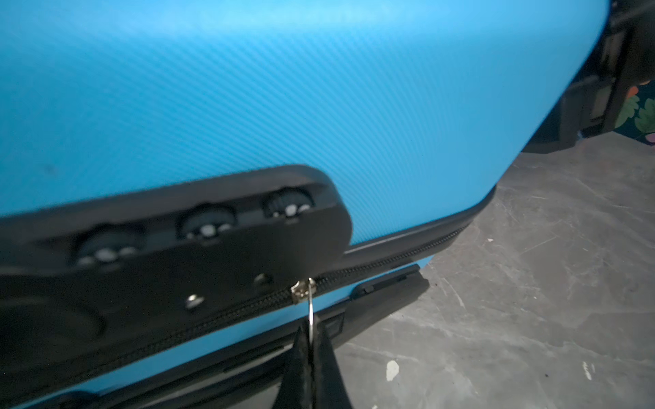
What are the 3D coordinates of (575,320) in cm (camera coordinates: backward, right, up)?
(-19.7, 22.4, -9.2)

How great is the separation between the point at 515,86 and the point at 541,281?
0.806ft

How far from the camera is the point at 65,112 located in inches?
1.52

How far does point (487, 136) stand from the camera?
0.075 metres

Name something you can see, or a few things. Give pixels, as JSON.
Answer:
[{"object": "zipper slider", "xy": [299, 290]}, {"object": "thin metal ring", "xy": [310, 315]}]

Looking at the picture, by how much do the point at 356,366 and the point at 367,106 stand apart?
0.174 meters

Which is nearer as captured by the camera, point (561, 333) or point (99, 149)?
point (99, 149)

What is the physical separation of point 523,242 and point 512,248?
20 mm

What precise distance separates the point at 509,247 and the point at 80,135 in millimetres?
329

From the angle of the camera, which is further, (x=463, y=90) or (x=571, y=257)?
(x=571, y=257)

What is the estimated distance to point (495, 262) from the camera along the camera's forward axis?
0.760ft

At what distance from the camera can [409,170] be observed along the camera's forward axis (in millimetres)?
73

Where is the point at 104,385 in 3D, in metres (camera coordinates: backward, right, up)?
(-0.097, -0.089, -0.072)

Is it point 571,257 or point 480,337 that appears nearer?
point 480,337

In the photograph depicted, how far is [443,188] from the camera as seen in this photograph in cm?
8.5

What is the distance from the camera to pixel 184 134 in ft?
0.152

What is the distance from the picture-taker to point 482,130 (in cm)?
7.2

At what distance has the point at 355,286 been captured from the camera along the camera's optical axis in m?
0.113
